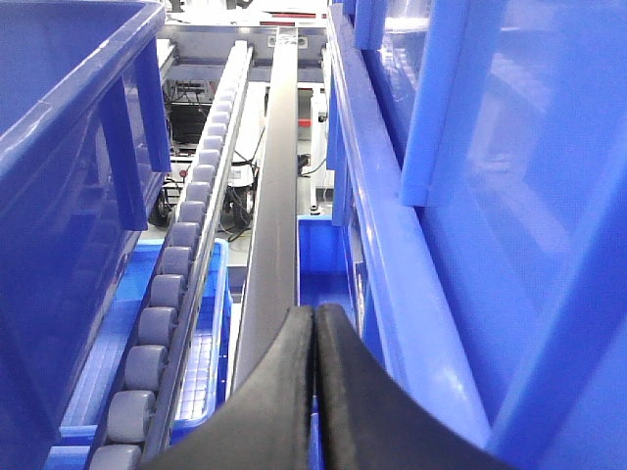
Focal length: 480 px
Query: Is the dark rail seen at (274, 195) less than 40 in from the camera? Answer yes or no.
Result: yes
Query: Estimate the distance between the camera and the spot at (84, 303). Use a full sentence.
Result: Judging by eye, the spot at (84, 303) is 12.5 in from the camera.
Query: Along the viewing direction, how far away is the spot at (389, 26)? Use a full sentence.
Result: The spot at (389, 26) lies at roughly 11.5 in from the camera.
Query: How long would a straight line from the spot at (483, 259) to the spot at (84, 303) be? Use a full sentence.
Result: Between the spot at (483, 259) and the spot at (84, 303), the distance is 10.6 in.
Query: Depth estimate for the spot at (220, 453), please. Use a full sentence.
Result: From the viewpoint of this photo, the spot at (220, 453) is 2.4 in away.
Query: please estimate depth for the spot at (169, 299)
Use a full sentence.
Result: Looking through the camera, the spot at (169, 299) is about 14.6 in away.
Query: How much distance lies between the spot at (389, 26) and the dark rail seen at (274, 195), point to point? Use a full sentence.
Result: The spot at (389, 26) and the dark rail seen at (274, 195) are 9.3 in apart.
Query: Could you work out the distance between the spot at (220, 453) and the spot at (169, 299)? Use a full sentence.
Result: The segment joining the spot at (220, 453) and the spot at (169, 299) has a length of 12.8 in.
